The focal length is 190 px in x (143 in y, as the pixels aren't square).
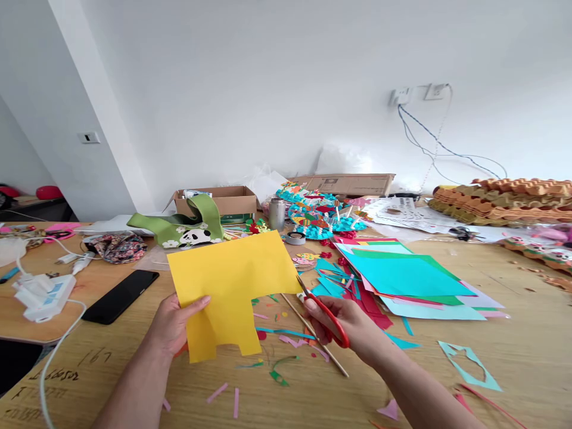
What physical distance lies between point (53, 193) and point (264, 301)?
1.858 meters

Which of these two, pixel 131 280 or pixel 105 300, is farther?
pixel 131 280

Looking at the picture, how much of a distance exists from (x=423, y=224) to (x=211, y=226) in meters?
0.870

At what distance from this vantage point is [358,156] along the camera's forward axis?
1.043 meters

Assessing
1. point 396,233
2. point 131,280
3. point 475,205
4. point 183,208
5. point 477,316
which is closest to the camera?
point 131,280

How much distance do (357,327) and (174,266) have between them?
29.0 cm

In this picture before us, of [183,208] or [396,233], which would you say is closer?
[183,208]

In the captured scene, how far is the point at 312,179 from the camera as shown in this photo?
1137 millimetres

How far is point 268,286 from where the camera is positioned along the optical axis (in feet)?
1.015

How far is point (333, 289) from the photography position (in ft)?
1.593

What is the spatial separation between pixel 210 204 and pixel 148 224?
18.9 cm

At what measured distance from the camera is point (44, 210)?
1084 mm

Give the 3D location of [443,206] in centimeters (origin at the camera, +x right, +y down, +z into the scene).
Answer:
(72.5, -5.3, 110.3)

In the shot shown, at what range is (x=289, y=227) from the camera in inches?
32.16

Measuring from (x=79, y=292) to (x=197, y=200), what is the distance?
1.423 ft

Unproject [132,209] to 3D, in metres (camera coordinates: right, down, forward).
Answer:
(-1.099, -0.049, 1.125)

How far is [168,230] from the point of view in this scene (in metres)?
0.488

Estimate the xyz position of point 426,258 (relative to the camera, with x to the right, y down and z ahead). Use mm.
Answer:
(387, 168, 651)

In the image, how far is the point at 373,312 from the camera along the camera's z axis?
0.438 meters

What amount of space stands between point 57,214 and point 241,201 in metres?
1.752

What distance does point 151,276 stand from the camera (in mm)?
439

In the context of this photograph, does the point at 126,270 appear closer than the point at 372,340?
No

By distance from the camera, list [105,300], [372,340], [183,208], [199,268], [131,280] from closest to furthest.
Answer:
[372,340] < [199,268] < [105,300] < [131,280] < [183,208]
